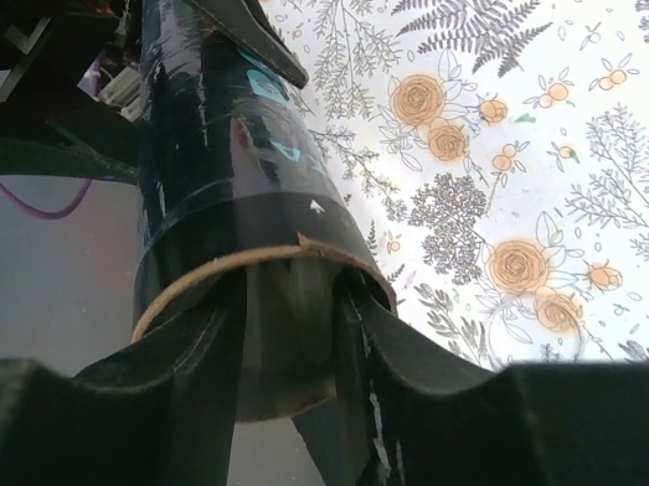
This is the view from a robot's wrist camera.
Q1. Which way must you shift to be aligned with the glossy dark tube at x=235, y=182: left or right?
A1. Left, that's it.

